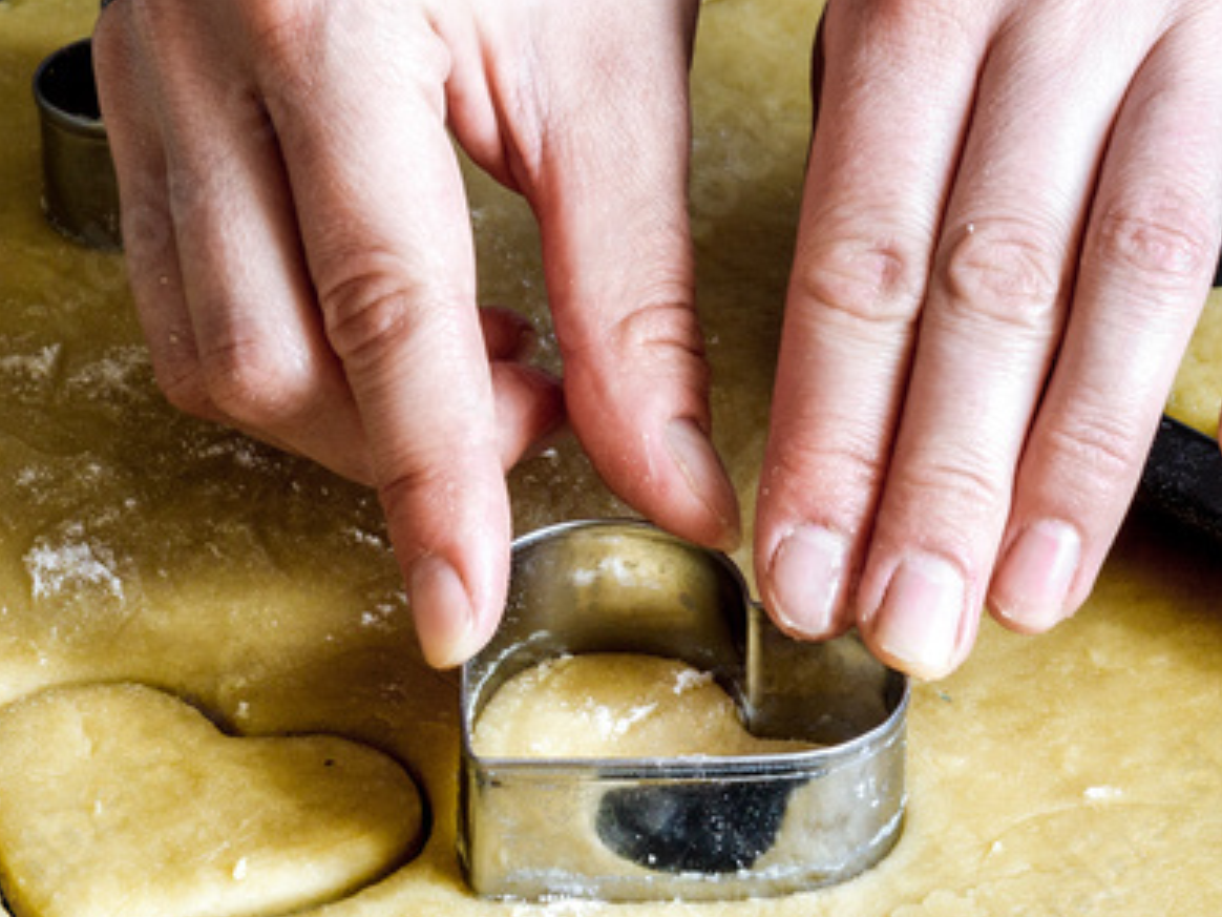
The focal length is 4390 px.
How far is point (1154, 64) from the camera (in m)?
0.638
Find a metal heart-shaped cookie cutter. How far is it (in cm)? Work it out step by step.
Pixel: (678, 792)
Opposite edges: (461, 682), (902, 795)
Size in pixels = sqrt((902 - 461)^2 + (795 - 682)^2) = 455 px
Physical size ≈ 6.5 cm
Depth = focal length * physical size / size in pixels = 4390 * 6.5 / 455 = 62.7 cm
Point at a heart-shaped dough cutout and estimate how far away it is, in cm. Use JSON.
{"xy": [174, 817], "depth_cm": 63.1}
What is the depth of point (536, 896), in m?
0.626
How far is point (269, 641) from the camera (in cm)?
66.7
